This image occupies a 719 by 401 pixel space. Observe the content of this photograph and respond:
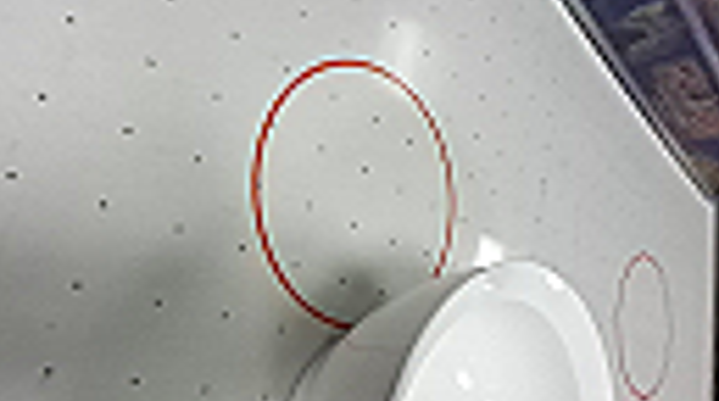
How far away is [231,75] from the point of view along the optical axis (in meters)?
0.187

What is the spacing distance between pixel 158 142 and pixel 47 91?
0.035 metres

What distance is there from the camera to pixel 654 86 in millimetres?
437

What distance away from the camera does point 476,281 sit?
16.2 cm

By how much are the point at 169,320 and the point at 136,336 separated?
0.012 m

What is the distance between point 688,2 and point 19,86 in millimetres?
405

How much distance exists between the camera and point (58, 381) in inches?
5.61

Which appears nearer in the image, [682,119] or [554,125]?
[554,125]

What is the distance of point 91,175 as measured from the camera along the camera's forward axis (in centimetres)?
15.4

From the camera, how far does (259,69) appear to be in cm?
19.5

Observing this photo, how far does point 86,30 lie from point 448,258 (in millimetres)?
192

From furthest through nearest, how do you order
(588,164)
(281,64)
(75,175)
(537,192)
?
1. (588,164)
2. (537,192)
3. (281,64)
4. (75,175)

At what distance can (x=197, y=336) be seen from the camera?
6.76 inches

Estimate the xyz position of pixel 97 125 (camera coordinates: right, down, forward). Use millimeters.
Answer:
(-82, -23, 156)

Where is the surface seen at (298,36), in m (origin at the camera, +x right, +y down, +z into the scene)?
(-0.025, -0.067, 0.209)

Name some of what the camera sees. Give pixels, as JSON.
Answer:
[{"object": "white bowl", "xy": [465, 381]}]

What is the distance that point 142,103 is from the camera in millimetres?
165

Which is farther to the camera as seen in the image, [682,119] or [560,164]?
[682,119]
